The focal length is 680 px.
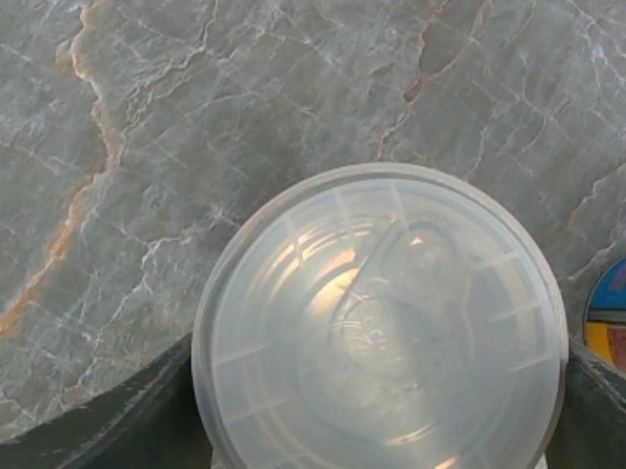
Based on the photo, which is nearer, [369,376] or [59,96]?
[369,376]

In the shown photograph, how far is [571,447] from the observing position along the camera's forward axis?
117mm

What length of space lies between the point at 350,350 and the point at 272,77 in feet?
0.55

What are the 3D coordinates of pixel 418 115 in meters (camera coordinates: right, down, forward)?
(0.041, -0.046, 0.265)

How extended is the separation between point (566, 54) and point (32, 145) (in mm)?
207

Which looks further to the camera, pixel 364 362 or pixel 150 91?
pixel 150 91

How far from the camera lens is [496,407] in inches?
4.47

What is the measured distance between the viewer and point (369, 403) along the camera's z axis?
11.3 cm

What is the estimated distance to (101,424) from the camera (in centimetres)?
9.6

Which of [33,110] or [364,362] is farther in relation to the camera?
[33,110]

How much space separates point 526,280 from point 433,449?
0.111ft

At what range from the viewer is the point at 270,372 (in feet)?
0.38

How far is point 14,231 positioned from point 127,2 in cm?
9.2

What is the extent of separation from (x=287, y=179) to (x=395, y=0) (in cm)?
8.3

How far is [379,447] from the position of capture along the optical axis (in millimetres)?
112

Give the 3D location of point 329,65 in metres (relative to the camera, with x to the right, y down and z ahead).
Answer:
(0.007, -0.064, 0.264)

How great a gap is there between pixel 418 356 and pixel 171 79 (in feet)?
0.58

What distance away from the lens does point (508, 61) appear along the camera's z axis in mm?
269

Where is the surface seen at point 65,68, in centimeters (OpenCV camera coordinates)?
(-8.8, -5.9, 25.8)

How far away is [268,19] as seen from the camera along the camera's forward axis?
0.26m

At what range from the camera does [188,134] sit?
0.847 feet
